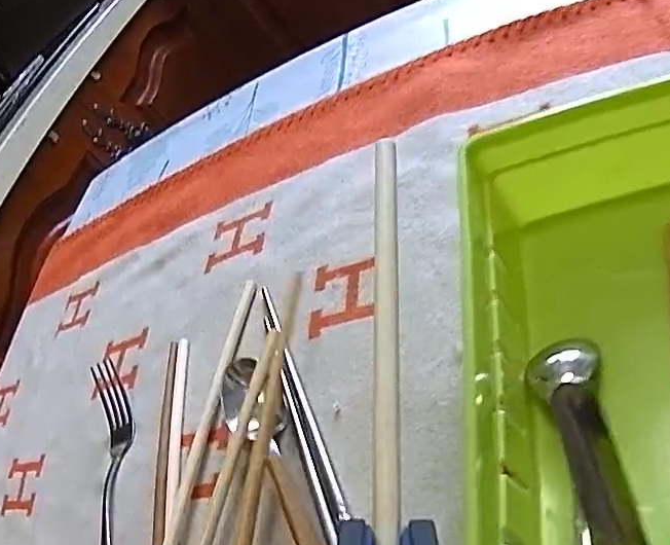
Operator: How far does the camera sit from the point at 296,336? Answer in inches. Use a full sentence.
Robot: Looking through the camera, the point at 296,336 is about 11.8 inches away.
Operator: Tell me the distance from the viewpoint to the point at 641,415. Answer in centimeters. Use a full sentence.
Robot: Measured from the camera, the point at 641,415 is 18.0 centimeters away.
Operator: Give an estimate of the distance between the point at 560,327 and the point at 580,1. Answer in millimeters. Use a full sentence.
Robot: Between the point at 560,327 and the point at 580,1, the distance is 242 millimeters.
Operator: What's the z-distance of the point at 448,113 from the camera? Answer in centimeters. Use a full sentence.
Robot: From the lens, the point at 448,113 is about 34.3 centimeters away.
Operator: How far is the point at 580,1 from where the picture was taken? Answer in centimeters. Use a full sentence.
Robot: The camera sees the point at 580,1 at a depth of 34.7 centimeters.
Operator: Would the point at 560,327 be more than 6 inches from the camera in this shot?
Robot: Yes
